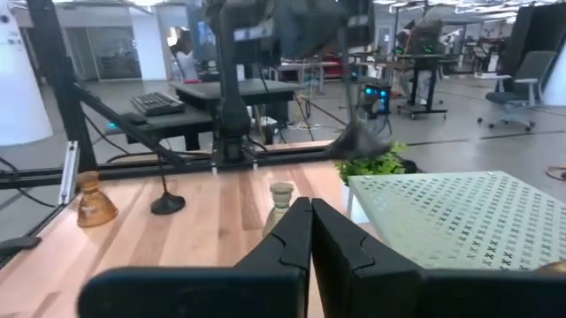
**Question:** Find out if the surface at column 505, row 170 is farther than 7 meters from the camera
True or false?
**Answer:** False

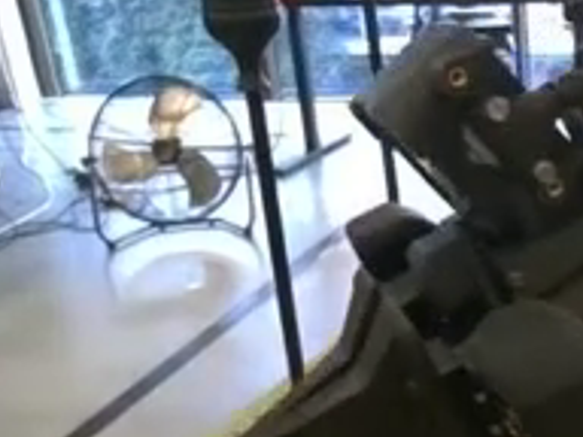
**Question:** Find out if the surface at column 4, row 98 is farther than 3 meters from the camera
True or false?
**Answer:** True

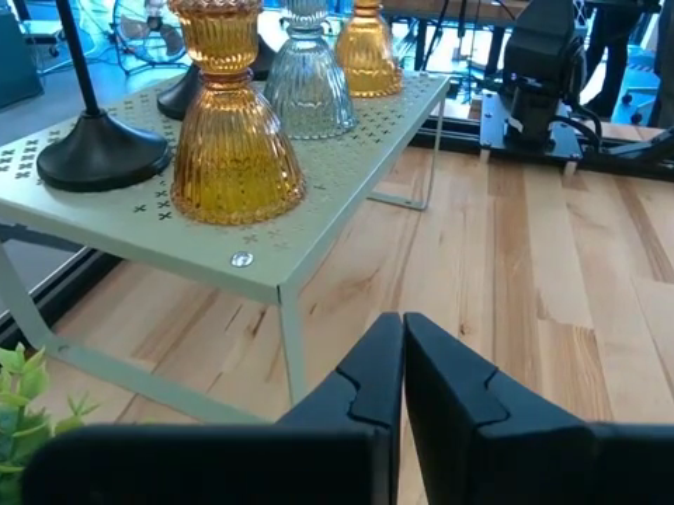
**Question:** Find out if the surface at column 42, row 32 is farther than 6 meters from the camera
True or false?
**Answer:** False

